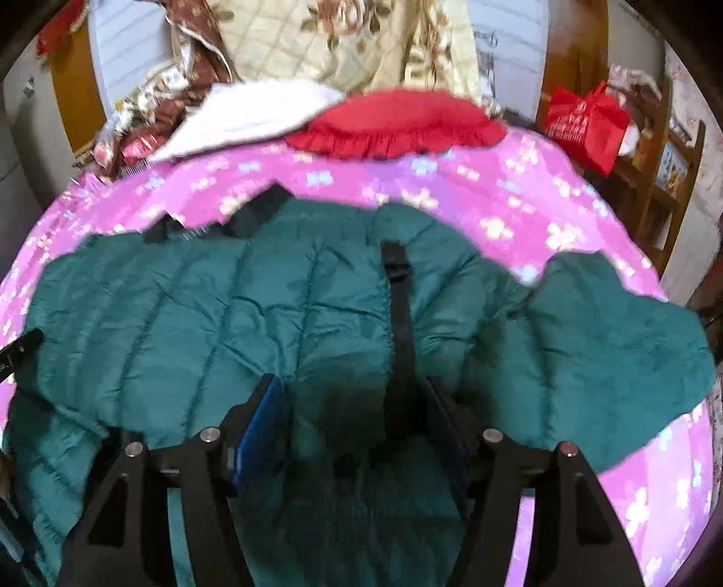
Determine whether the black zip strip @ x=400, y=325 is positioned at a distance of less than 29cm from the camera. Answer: yep
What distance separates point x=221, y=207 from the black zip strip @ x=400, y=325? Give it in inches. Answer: approx. 11in
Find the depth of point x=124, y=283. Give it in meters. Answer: approx. 0.15m
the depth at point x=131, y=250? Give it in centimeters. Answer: approx. 22cm
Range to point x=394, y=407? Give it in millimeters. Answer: approx. 111mm
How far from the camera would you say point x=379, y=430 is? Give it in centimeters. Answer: approx. 11cm
